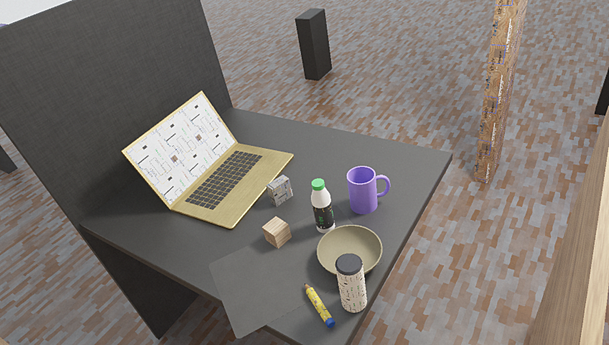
Query: Camera-to-can at x=351, y=282 range (metres)? Format: JSON
Result: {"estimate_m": 0.77}
Query: How far from the bowl at x=350, y=243 is the marker at x=319, y=306 (metres)? Format: JSON
Result: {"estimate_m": 0.19}
Query: Depth-wise, which is further back, pixel x=406, y=321 or the mug at x=365, y=191? Format: JSON
Result: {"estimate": "pixel x=406, y=321"}
Query: Distance to pixel x=281, y=167 exceeds distance to the marker at x=319, y=306 by how much (metres)? Format: JSON
Result: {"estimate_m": 0.41}
Query: Depth-wise, the bowl at x=350, y=243 or pixel x=207, y=136: which comes first? Format: JSON
Result: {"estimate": "bowl at x=350, y=243"}
Query: I need to know which is nearer the camera, pixel x=200, y=135 or pixel x=235, y=226. Format: JSON
Result: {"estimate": "pixel x=235, y=226"}
